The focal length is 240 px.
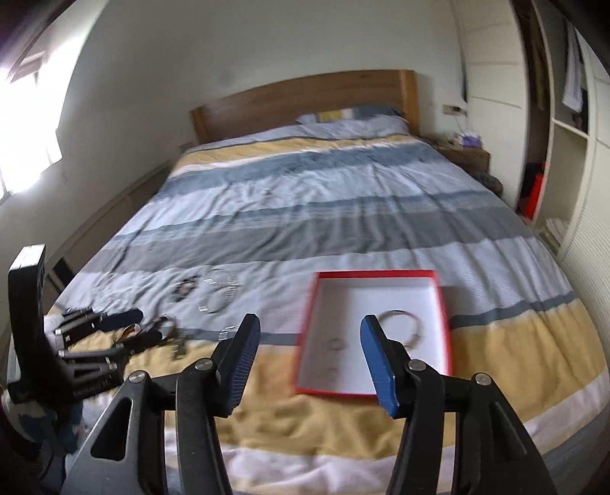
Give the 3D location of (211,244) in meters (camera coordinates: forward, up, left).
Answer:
(0.616, 0.044, 0.274)

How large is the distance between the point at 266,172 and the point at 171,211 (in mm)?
477

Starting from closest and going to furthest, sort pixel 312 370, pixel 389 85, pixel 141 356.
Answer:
pixel 312 370, pixel 141 356, pixel 389 85

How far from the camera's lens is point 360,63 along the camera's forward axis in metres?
1.28

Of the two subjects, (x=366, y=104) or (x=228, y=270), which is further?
(x=366, y=104)

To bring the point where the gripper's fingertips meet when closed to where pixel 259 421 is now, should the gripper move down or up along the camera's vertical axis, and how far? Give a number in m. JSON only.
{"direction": "down", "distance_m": 0.180}

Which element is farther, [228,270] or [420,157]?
[420,157]

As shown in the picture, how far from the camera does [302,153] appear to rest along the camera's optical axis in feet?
3.95

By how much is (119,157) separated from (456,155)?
2.58 meters

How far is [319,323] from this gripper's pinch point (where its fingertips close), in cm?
25.0

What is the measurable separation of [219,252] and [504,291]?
0.64 m

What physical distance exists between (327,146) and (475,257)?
1.12 m

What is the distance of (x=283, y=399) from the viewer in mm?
279

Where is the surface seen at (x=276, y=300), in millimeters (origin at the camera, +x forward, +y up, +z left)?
(428, -75, 62)

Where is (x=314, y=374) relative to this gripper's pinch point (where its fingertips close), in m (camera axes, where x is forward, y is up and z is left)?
(0.176, -0.126, -0.006)

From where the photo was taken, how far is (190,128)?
5.575ft

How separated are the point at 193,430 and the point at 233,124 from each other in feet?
6.77

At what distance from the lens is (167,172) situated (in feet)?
6.33

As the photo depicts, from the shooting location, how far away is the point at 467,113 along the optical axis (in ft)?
4.43

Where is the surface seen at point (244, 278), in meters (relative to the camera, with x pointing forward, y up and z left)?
(0.489, -0.039, 0.141)

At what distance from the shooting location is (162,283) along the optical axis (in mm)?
515

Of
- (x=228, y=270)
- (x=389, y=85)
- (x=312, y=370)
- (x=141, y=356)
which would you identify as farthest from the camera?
(x=389, y=85)

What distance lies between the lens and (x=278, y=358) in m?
0.33

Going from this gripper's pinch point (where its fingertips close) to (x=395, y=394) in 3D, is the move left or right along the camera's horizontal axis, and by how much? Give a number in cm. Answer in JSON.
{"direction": "right", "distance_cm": 2.9}

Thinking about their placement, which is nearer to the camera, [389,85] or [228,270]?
[228,270]

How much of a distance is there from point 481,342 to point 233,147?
5.446 ft

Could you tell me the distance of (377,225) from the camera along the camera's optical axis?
1.791ft
